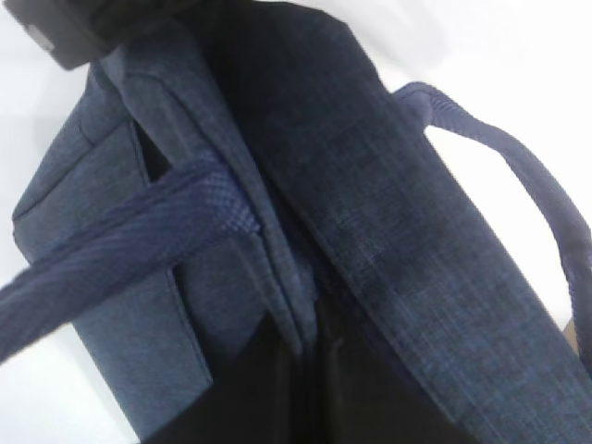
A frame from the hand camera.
**Question:** From this vantage point, how far off is the spot at pixel column 583, row 29, in m? Digits only.
**Answer:** 0.376

**Question:** Please estimate how far the spot at pixel column 9, row 375 lies from the spot at pixel column 398, row 389. In m, please. Digits only.
**Answer:** 0.303

**Question:** I wonder if the spot at pixel column 474, row 78 is further away from the camera than the spot at pixel column 9, row 375. (yes/no)
**Answer:** yes

**Question:** How far back from the lens is the spot at pixel column 525, row 232, in m? Digits only.
**Answer:** 0.365

**Question:** What is the distance between the camera and the spot at pixel column 398, row 389, in m? Digits only.
**Answer:** 0.077

**Question:** Need the farther of the spot at pixel column 390, row 39 and the spot at pixel column 339, row 394 from the camera.
**Answer:** spot at pixel column 390, row 39

**Question:** Tell me how far it is between the spot at pixel column 583, row 29 and the spot at pixel column 525, row 232. In m, please. Digits only.
**Answer:** 0.175

**Question:** If you stretched a string from the spot at pixel column 474, row 78 straight to the spot at pixel column 390, row 39, how long would it be, in m? Digits only.
**Answer:** 0.075

